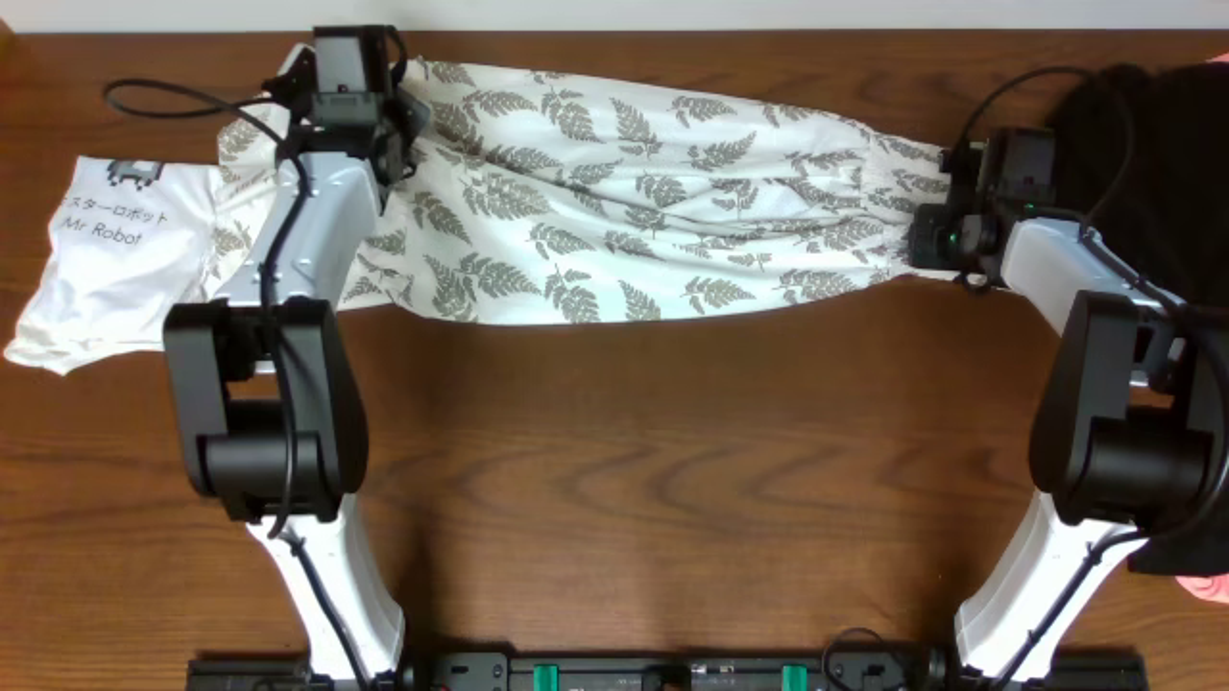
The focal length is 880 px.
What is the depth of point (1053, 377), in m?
0.554
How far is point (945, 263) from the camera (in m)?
0.896
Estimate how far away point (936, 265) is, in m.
0.896
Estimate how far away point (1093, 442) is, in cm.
51.5
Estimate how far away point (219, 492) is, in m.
0.524
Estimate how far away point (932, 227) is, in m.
0.892
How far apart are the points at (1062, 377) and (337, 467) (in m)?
0.443
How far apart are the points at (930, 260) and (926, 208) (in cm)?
5.3
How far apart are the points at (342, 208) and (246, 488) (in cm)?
20.2
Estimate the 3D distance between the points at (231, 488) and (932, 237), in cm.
69.3
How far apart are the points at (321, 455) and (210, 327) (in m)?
0.096
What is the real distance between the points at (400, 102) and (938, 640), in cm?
67.8
